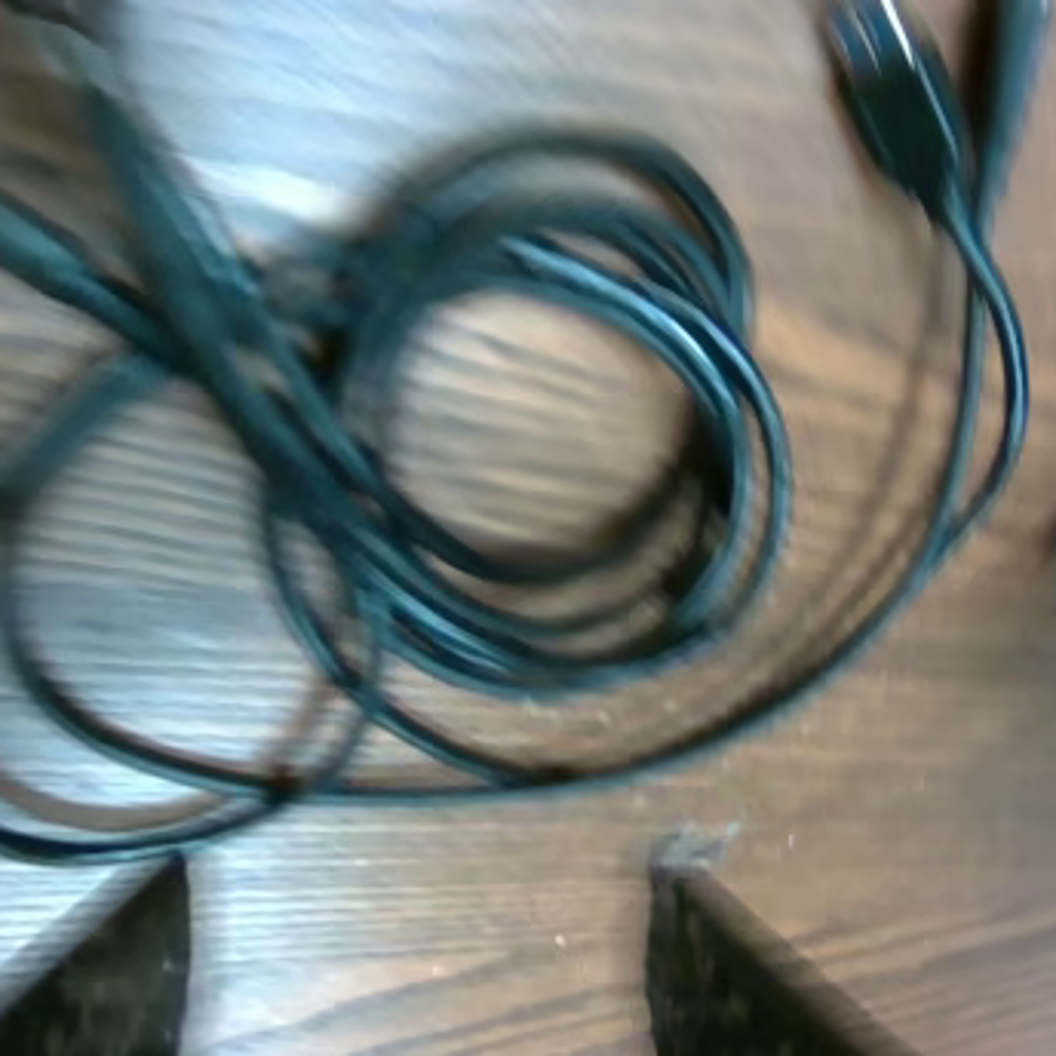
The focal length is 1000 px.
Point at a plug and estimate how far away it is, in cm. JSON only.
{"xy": [900, 93], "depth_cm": 18.8}
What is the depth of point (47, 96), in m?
0.146
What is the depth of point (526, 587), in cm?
20.7
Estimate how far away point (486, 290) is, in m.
0.180
